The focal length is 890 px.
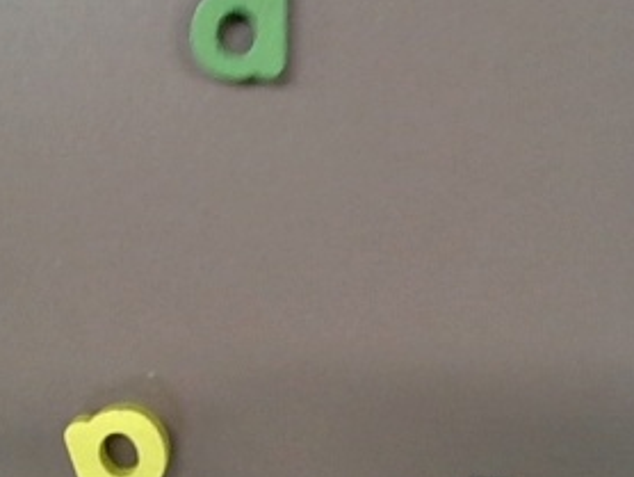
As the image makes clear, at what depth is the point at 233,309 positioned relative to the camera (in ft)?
0.776

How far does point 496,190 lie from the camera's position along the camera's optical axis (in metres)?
0.233

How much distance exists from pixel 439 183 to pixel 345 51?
4.2cm

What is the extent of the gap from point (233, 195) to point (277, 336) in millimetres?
39

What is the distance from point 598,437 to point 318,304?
0.267ft

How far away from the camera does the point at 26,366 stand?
0.239m

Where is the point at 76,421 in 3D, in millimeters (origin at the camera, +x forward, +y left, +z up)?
(236, 64, -49)

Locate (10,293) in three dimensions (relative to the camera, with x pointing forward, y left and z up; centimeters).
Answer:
(23.7, 8.3, -1.5)

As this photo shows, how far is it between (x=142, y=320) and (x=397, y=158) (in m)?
0.081

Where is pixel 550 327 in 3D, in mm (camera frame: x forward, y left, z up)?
(236, -61, -23)

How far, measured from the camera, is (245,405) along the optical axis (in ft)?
0.784

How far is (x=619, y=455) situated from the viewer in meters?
0.239

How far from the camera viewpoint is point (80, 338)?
0.780ft

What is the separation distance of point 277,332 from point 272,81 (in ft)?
0.218

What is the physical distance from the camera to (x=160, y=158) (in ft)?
0.763

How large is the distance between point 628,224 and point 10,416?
17.3cm

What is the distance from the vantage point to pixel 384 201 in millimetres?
233

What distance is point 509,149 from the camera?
232mm
